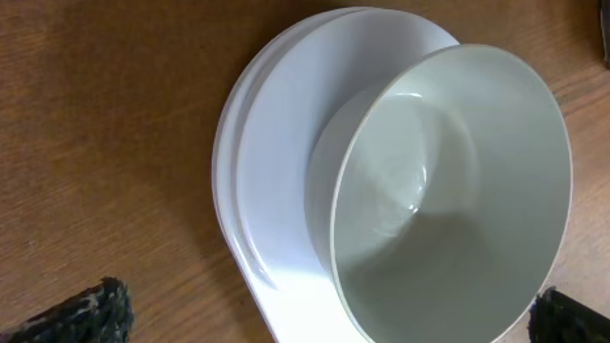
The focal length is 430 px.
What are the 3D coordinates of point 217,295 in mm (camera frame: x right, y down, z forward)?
(-41, 59, 209)

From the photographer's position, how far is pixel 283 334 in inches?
7.90

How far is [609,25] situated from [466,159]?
0.200 m

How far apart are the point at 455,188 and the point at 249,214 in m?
0.103

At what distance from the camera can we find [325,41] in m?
0.172

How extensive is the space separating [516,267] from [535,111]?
0.070 meters

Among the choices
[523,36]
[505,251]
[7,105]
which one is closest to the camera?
[7,105]

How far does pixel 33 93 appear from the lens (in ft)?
0.553

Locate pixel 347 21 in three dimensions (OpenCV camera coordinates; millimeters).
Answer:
(18, -62, 174)

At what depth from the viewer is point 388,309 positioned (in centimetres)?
18.0

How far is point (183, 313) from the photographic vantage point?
0.204 m

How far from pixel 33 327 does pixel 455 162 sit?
0.179 metres

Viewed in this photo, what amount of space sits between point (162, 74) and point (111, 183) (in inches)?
1.98

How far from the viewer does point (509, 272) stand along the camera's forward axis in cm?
18.6

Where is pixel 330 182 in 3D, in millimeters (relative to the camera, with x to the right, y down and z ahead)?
(8, 3, 133)

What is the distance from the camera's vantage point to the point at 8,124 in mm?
167

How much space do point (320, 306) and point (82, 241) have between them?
107mm

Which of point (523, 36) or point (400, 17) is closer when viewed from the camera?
point (400, 17)

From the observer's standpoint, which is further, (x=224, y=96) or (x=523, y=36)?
(x=523, y=36)

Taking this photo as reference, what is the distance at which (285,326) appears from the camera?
200 mm

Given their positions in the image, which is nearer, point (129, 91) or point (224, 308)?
point (129, 91)

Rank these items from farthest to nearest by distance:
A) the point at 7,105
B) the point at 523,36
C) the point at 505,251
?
the point at 523,36 > the point at 505,251 > the point at 7,105

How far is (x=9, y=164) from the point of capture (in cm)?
16.9
